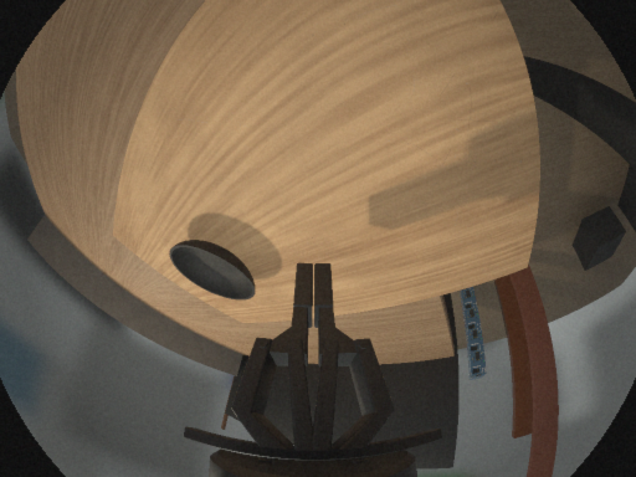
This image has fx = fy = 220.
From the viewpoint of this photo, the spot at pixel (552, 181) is 0.660 m away.
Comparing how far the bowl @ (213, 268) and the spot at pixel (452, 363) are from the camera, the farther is the spot at pixel (452, 363).
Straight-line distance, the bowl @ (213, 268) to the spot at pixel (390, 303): 0.207 m.
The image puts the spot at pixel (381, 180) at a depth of 0.116 m.
